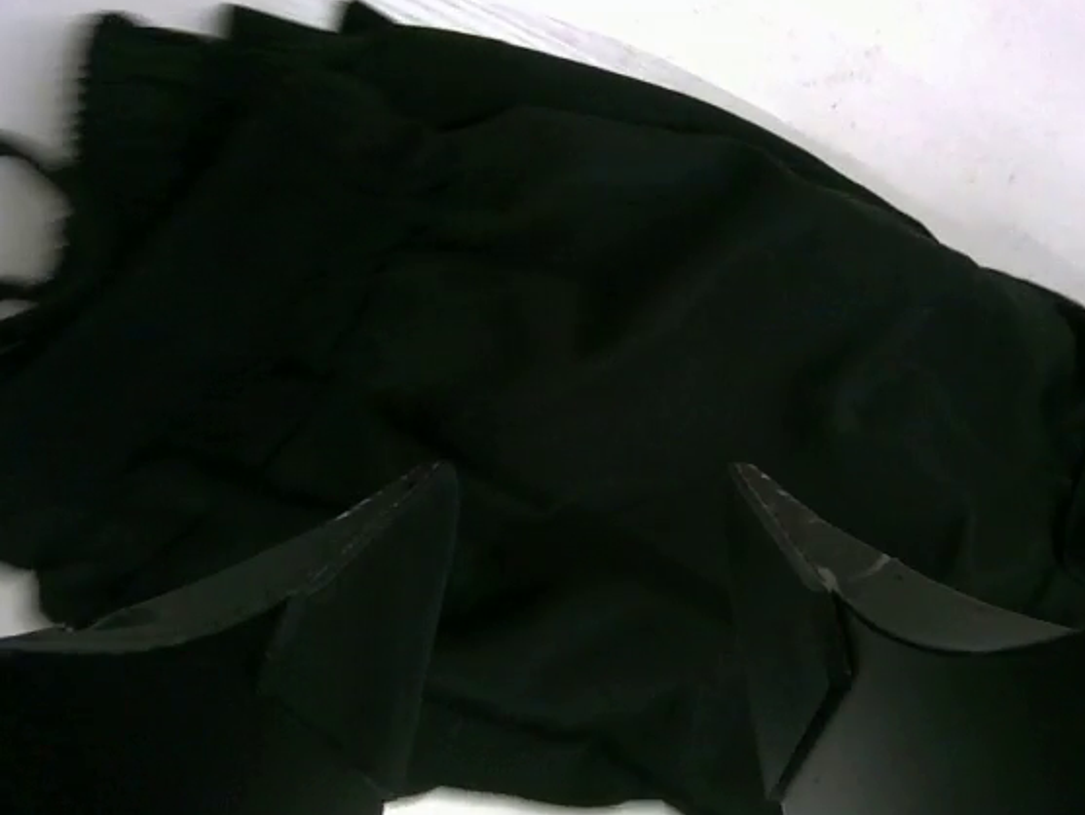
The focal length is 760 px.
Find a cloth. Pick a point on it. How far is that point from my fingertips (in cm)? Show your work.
Where the fingertips would meet: pixel (598, 480), depth ≈ 14.9 cm
Cloth: pixel (378, 248), depth ≈ 20.5 cm
Ahead = object depth - fingertip depth = 20.5 - 14.9 = 5.6 cm
Right of the fingertips ≈ -6.2 cm
Down from the fingertips ≈ -5.6 cm
Distance = √(ahead² + right² + down²) = √(5.6² + (-6.2)² + (-5.6)²) = 10.1 cm
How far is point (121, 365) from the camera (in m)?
0.18
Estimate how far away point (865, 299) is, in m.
0.28
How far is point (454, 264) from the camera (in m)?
0.22
